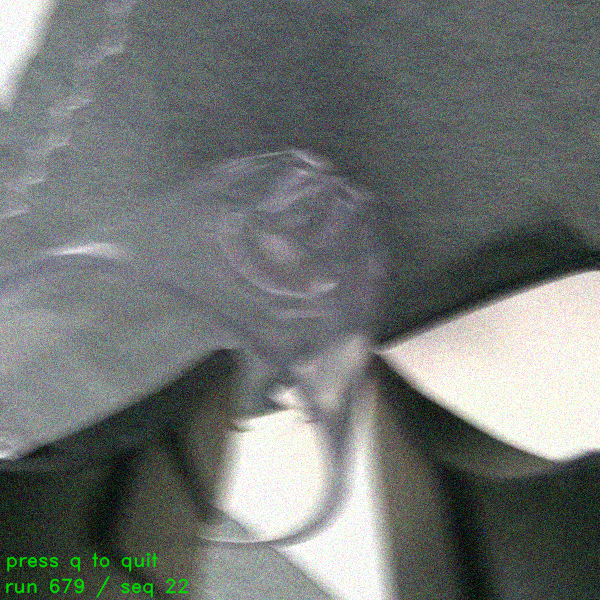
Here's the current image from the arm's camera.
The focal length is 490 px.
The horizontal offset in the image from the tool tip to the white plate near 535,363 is 74 mm right.
